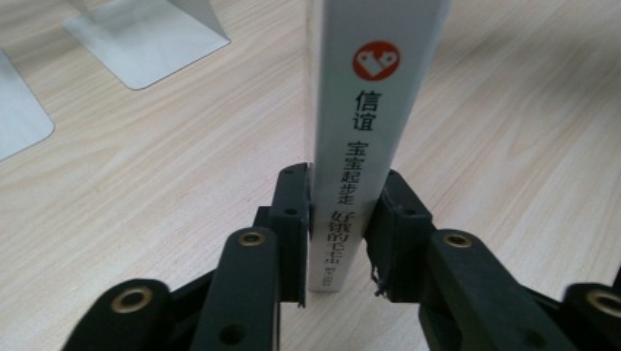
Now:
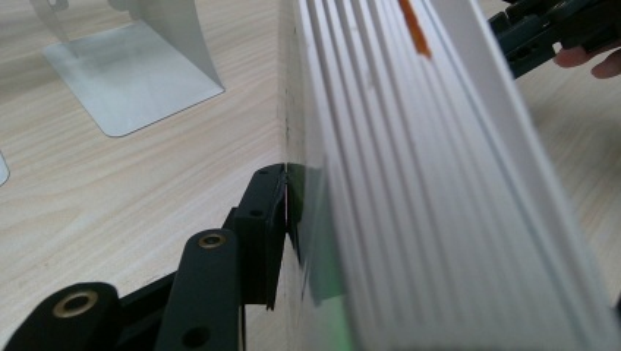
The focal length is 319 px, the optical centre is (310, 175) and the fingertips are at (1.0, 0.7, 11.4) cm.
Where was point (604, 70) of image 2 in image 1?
out of view
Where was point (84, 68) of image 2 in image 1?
[102, 34]
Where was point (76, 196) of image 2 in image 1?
[113, 138]
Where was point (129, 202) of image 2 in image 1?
[157, 139]
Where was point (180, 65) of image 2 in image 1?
[186, 23]
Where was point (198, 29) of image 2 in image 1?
out of view
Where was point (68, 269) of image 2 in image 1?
[115, 193]
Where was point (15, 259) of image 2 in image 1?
[72, 188]
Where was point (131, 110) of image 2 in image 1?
[148, 66]
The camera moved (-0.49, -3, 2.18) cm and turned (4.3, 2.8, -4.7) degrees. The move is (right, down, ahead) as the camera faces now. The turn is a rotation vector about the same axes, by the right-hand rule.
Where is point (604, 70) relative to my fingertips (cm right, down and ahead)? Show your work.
Same point in image 1: out of view, so can't triangulate
Depth ~ 19.8 cm
Right of the camera ~ 18.4 cm
Down from the camera ~ -6.6 cm
Offset = (right, down, depth) - fingertips = (18.4, -6.6, 19.8) - (1.0, 0.7, 11.4) = (17.4, -7.3, 8.4) cm
Between the fingers? no
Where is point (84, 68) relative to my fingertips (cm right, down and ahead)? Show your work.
Same point in image 1: (102, 34)
Lens distortion: small
Corrected for the turn = (102, 34) rotated by (-4.3, -2.8, 4.7) degrees = (98, 41)
Parallax in y = 41 - 68 = -27 px
Pixels from centre = 41 - 175 = -134 px
Depth = (focal length * move down - pixels from centre * move ahead) / parallax = (319 * (-3) - (-134) * 2.18) / (-27) = (-957 - (-292.12)) / (-27) = -664.88 / (-27) = 24.6 cm
Right of the camera ~ -17.7 cm
Down from the camera ~ -8.4 cm
Offset = (right, down, depth) - fingertips = (-17.7, -8.4, 24.6) - (1.0, 0.7, 11.4) = (-18.7, -9.1, 13.2) cm
Between the fingers? no
